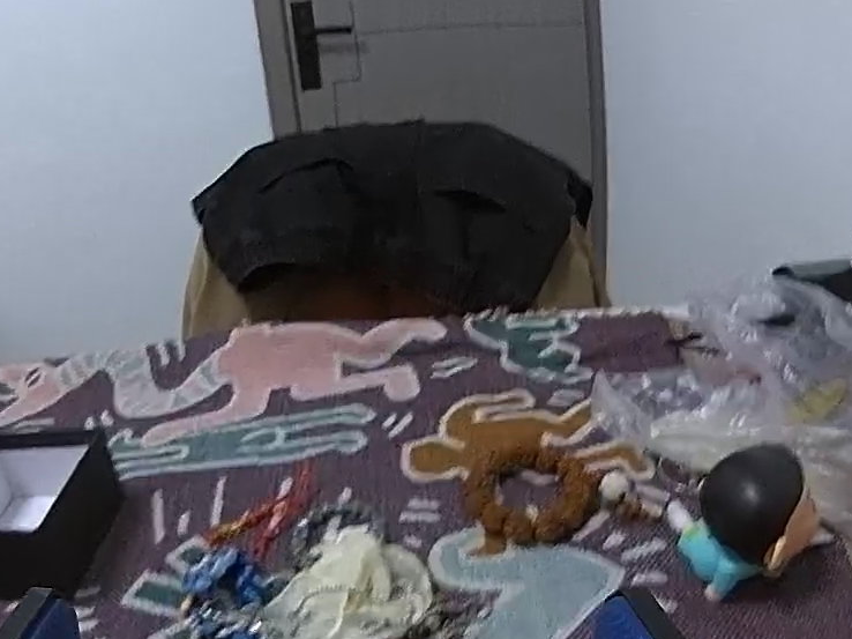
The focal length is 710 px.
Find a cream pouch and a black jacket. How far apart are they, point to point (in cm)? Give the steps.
Cream pouch: at (353, 593), depth ~ 37.8 cm
Black jacket: at (394, 223), depth ~ 86.0 cm
Offset across the image ~ 33.3 cm
Depth offset = 86.0 - 37.8 = 48.2 cm
Distance = sqrt(offset across the image**2 + depth offset**2) = sqrt(33.3**2 + 48.2**2) = 58.6 cm
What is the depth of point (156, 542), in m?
0.46
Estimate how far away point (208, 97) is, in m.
1.70
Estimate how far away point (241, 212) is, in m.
0.85
